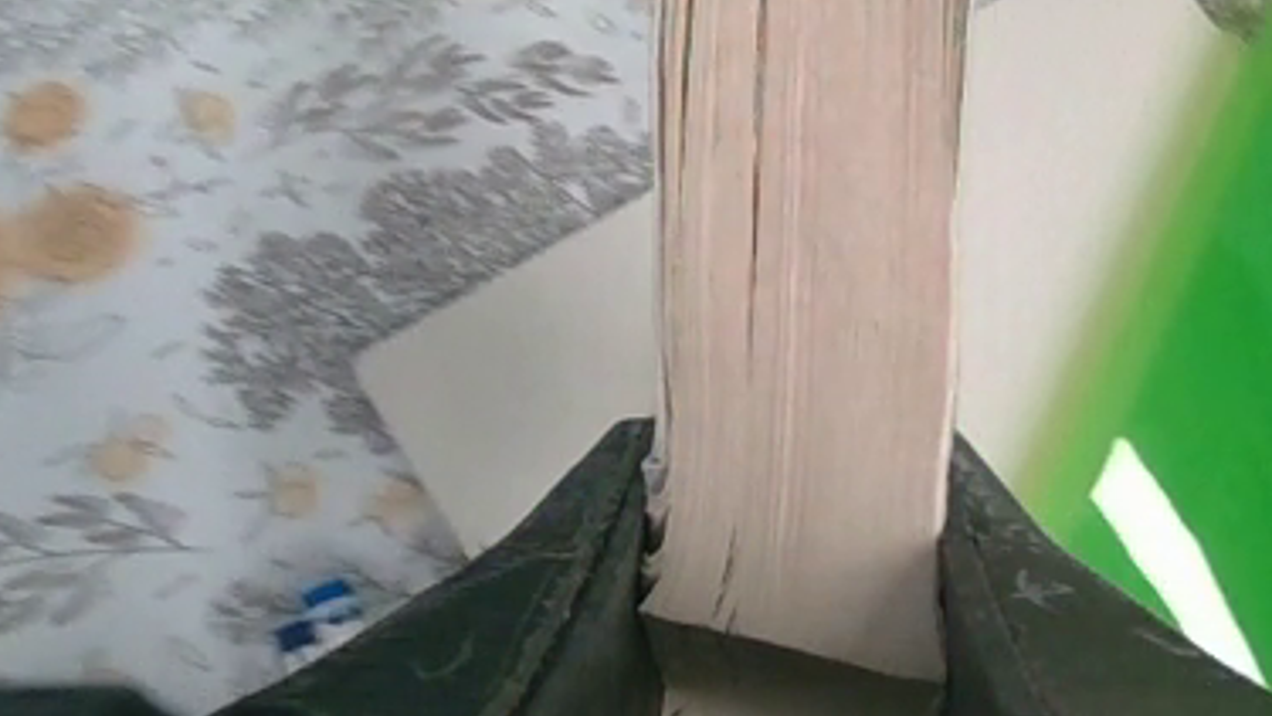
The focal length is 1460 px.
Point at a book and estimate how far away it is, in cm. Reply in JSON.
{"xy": [819, 18], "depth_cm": 12.9}
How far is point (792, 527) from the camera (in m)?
0.121
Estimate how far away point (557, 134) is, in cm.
45.4
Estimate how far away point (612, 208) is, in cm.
45.0
